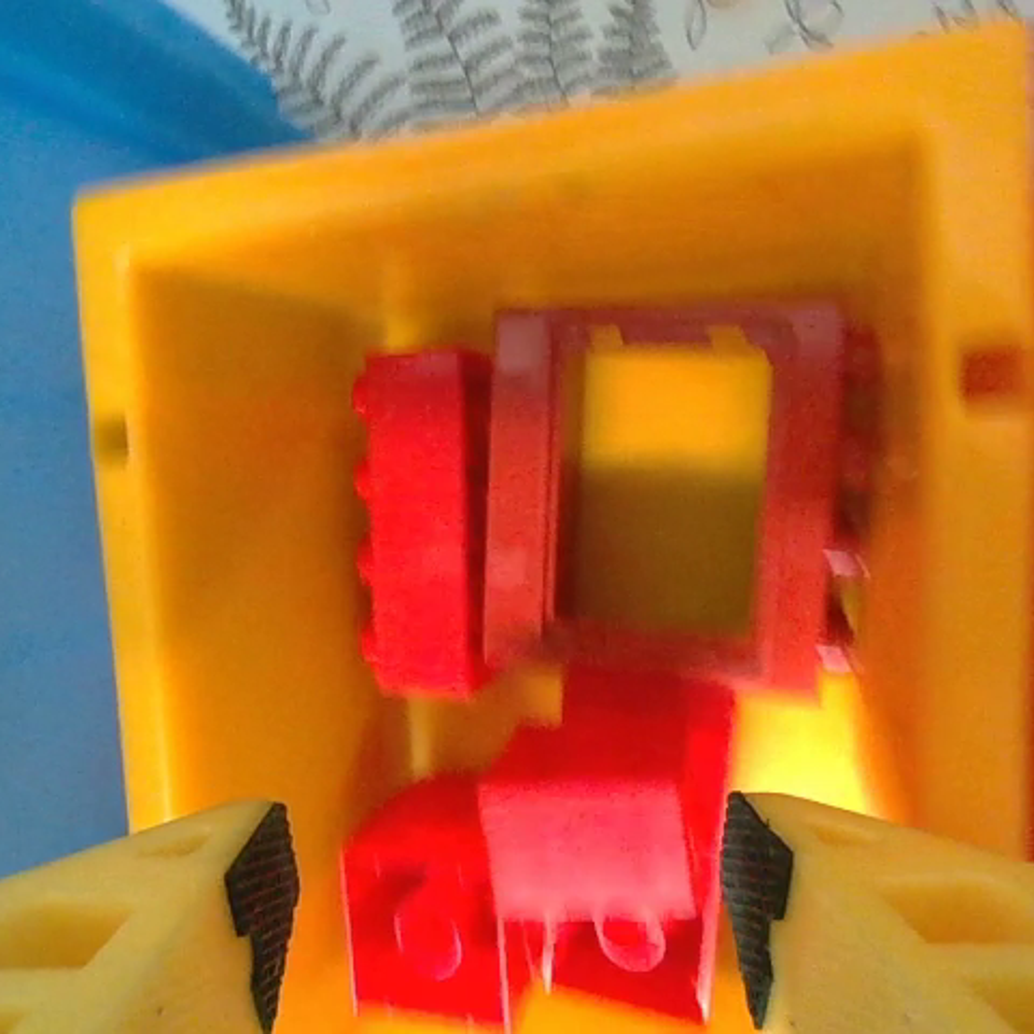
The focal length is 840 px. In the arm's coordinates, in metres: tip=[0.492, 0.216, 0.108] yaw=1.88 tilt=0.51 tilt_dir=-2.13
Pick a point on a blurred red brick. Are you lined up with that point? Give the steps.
Blurred red brick: at (599, 851)
Going straight down, the gripper lands at: (601, 721)
Offset right in the picture ≈ 0.002 m
Offset up in the picture ≈ -0.015 m
Picture right, in the arm's axes = (cos(yaw), sin(yaw)) = (cos(1.88), sin(1.88)) = (-0.304, 0.953)
Picture up, in the arm's axes = (-sin(yaw), cos(yaw)) = (-0.953, -0.304)
Move = offset right × picture right + offset up × picture up = 0.002 × (-0.304, 0.953) + (-0.015) × (-0.953, -0.304) = (0.014, 0.006) m
Target = tip + move = (0.492, 0.216) + (0.014, 0.006) = (0.506, 0.222) m
Length of the move = √(0.014² + 0.006²) = 0.015 m
Lined up (within 0.02 m)? 0.015 < 0.02, so yes
